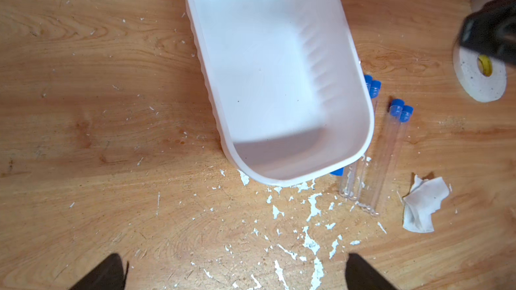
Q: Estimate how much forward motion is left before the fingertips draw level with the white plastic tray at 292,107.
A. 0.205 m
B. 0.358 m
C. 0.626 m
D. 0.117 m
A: A.
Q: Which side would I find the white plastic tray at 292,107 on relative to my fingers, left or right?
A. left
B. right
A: B.
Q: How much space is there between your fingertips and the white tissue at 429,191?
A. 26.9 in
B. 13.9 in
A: B.
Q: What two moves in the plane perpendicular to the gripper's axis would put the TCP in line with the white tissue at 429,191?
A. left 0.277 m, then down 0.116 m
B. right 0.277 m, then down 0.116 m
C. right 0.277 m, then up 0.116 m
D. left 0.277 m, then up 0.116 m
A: B.
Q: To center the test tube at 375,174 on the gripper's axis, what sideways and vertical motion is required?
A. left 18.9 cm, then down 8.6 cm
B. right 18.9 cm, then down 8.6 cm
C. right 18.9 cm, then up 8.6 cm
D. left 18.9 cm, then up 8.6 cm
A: B.
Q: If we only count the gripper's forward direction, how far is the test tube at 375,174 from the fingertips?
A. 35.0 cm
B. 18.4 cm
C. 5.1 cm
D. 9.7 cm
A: B.
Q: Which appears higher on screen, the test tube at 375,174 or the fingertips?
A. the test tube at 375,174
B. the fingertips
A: A.
